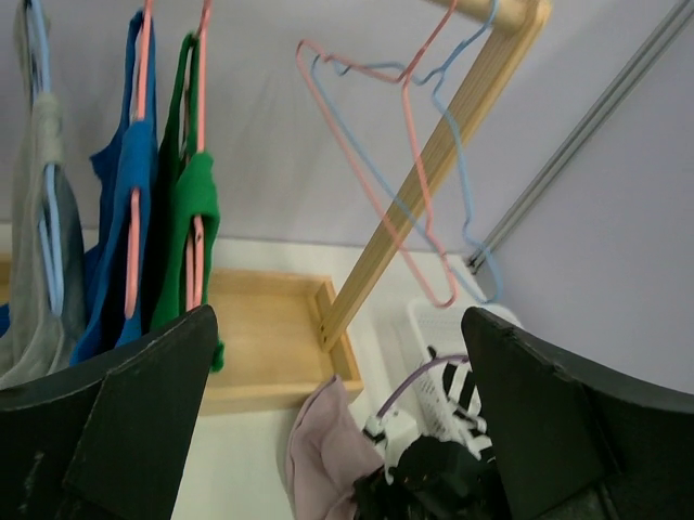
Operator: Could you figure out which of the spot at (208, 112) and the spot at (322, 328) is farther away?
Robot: spot at (322, 328)
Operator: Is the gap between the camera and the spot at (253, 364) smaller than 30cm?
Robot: no
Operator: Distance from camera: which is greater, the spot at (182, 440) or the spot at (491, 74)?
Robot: spot at (491, 74)
